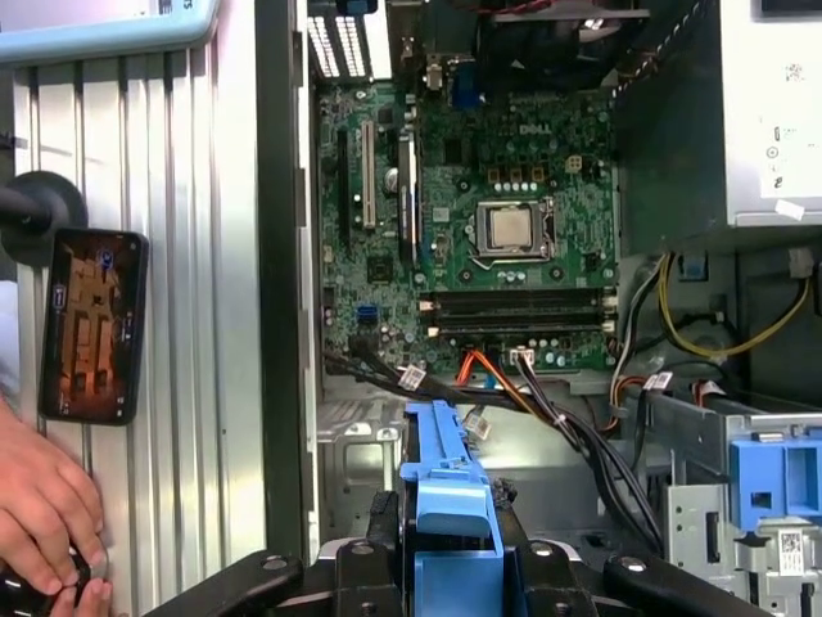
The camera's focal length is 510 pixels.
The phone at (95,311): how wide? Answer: 0.08 meters
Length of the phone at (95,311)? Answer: Around 0.16 meters, longest side.
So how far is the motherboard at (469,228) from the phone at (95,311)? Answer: I'd say 0.32 meters.
